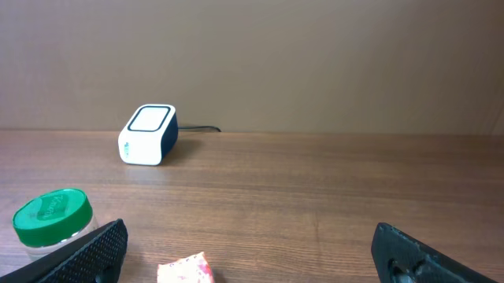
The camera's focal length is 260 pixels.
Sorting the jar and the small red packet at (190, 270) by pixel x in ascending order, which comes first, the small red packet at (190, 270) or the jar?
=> the jar
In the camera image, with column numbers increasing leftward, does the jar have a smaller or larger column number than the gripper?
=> larger
